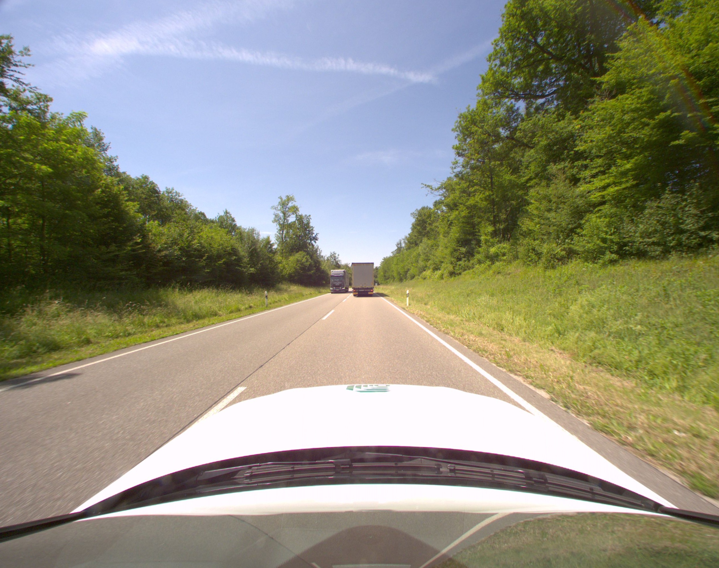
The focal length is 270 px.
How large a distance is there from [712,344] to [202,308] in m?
17.2

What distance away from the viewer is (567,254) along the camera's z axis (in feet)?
46.0

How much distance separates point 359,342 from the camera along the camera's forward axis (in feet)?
22.7

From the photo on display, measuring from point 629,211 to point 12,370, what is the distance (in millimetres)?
18783

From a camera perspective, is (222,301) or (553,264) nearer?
(553,264)

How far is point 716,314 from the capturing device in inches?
206

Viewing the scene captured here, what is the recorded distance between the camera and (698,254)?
26.5 feet

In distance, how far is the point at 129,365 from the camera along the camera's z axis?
5317mm

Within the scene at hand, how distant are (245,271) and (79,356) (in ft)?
73.8

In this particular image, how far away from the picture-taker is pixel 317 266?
73.6 m

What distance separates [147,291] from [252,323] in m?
8.34

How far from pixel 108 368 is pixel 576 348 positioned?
9.43m

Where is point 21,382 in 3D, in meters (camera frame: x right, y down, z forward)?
(-5.76, 1.66, 4.52)

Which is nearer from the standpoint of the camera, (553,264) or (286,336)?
(286,336)

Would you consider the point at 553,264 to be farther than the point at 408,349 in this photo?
Yes

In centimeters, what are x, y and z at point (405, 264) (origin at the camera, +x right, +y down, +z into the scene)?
(881, -391, 5809)

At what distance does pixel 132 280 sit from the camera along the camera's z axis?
15416 mm

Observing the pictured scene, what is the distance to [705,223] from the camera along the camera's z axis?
820cm

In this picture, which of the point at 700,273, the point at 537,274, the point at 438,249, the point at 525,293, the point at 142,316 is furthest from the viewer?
the point at 438,249

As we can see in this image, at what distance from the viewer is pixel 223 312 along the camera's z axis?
15557 millimetres

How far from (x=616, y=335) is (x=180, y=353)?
33.3ft

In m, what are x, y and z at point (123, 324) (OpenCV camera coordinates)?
(-8.37, 1.42, 9.33)

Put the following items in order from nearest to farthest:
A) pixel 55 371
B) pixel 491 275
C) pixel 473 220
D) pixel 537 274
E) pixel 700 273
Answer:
pixel 55 371, pixel 700 273, pixel 537 274, pixel 491 275, pixel 473 220
